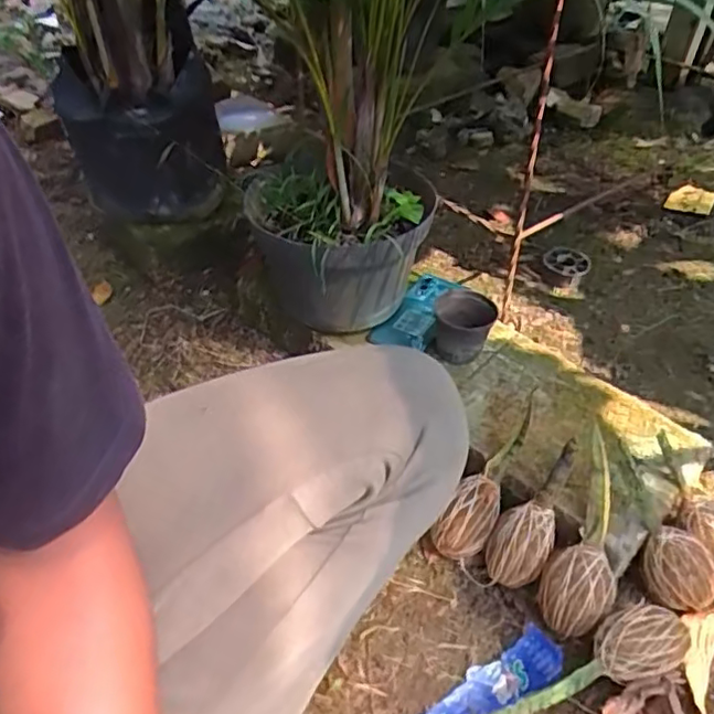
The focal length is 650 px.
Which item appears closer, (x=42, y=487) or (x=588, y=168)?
(x=42, y=487)

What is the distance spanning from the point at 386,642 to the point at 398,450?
0.881ft

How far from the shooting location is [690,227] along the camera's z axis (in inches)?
46.55

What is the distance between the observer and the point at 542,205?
4.110 ft

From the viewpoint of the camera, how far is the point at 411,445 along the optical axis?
455 mm

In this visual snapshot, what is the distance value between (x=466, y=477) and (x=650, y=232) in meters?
0.73

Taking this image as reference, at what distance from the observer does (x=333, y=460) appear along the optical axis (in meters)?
0.43

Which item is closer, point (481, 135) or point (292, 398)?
point (292, 398)

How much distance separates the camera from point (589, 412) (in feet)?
2.40

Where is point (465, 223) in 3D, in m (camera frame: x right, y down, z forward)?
(0.192, -0.238, 1.155)

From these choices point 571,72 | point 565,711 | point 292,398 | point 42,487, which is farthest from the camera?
point 571,72

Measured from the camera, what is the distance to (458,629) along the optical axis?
24.91 inches

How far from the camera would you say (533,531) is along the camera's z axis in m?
0.63

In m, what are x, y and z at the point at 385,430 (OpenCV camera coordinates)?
(0.020, 0.051, 0.445)

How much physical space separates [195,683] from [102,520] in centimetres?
13.7

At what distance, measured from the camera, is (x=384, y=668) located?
599 millimetres

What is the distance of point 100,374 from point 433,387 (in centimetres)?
24.3

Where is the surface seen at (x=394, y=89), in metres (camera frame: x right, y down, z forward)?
(0.038, -0.271, 0.659)

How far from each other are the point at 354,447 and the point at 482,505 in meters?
0.28

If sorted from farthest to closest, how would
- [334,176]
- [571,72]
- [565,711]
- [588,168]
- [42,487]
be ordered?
[571,72] → [588,168] → [334,176] → [565,711] → [42,487]

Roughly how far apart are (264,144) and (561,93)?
78.5 cm

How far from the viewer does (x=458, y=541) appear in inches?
25.94
